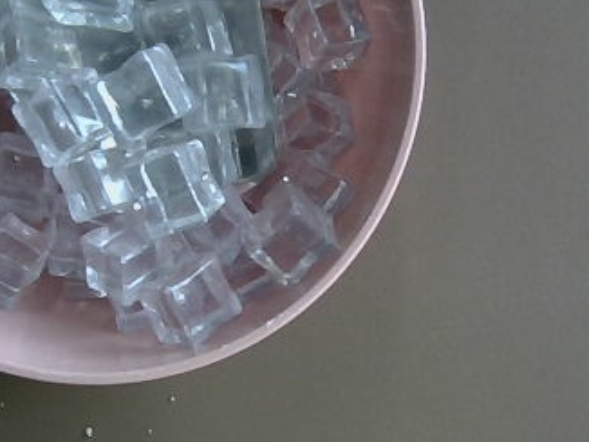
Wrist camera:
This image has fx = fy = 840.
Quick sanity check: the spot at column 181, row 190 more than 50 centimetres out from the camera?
No.
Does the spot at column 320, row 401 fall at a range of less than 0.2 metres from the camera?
No.
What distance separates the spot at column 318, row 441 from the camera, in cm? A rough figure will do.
Approximately 34 centimetres.
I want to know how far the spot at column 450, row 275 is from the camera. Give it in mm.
Approximately 348 millimetres.
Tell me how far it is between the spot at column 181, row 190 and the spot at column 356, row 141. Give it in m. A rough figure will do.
Approximately 0.07 metres.
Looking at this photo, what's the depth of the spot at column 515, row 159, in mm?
Approximately 351 millimetres.
